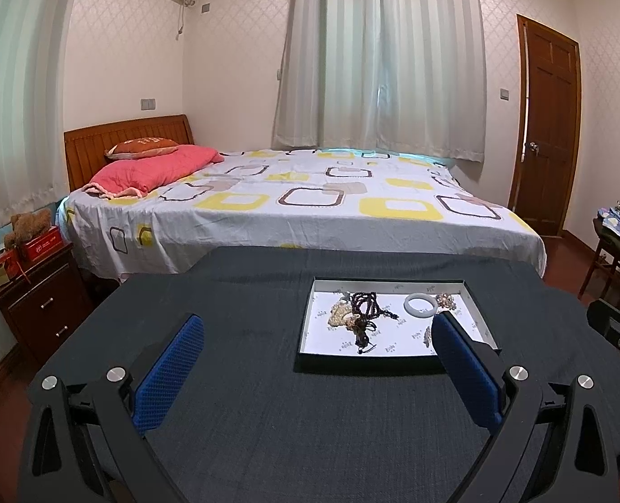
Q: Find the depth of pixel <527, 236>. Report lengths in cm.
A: 68.4
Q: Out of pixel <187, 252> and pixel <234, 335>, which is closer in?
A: pixel <234, 335>
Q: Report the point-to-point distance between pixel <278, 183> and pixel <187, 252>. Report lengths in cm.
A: 49.8
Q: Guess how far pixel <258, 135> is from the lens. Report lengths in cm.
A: 213.0
